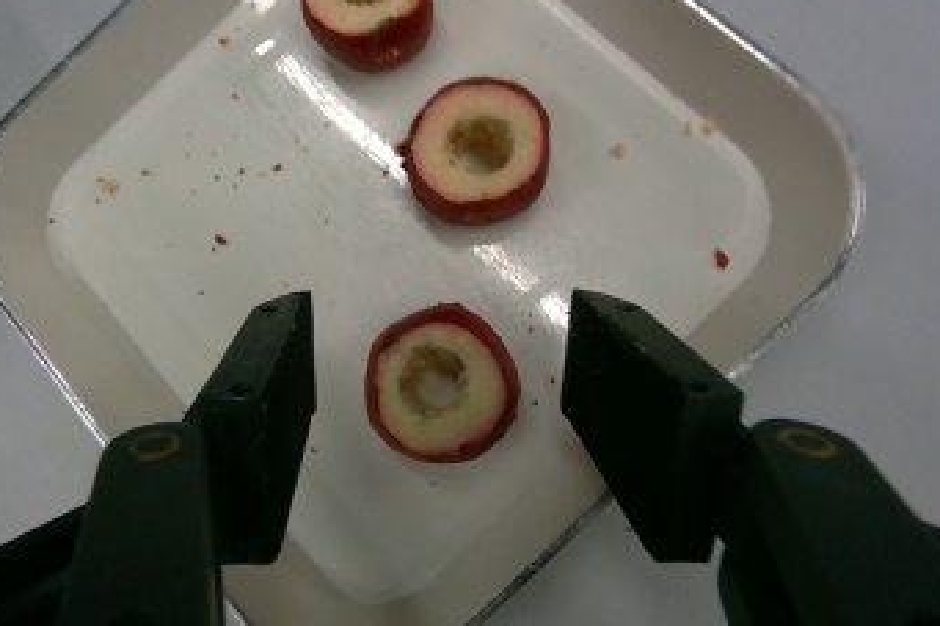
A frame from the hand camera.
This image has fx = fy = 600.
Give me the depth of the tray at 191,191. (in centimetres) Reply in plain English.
Seen from the camera, the tray at 191,191 lies at a depth of 14.7 cm.

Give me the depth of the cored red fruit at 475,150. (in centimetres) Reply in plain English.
Seen from the camera, the cored red fruit at 475,150 lies at a depth of 12.3 cm.

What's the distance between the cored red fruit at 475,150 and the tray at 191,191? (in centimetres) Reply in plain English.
The straight-line distance between the cored red fruit at 475,150 and the tray at 191,191 is 7.1 cm.

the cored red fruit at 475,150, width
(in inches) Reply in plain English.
Measured across, the cored red fruit at 475,150 comes to 1.1 in.

